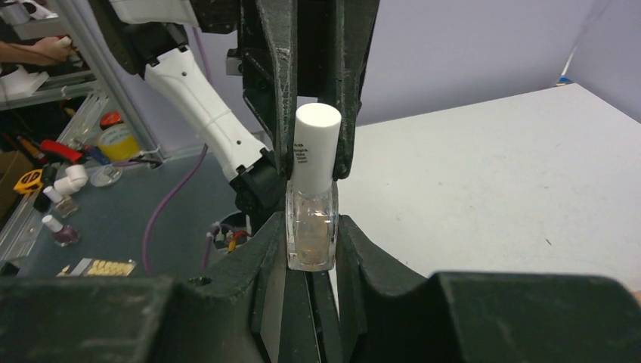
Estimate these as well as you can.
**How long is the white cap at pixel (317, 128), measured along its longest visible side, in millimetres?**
32 millimetres end to end.

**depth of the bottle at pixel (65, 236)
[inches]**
About 23.5 inches.

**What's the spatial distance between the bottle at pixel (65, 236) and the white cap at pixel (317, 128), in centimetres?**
68.7 centimetres

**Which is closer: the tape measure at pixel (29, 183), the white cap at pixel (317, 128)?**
It's the white cap.

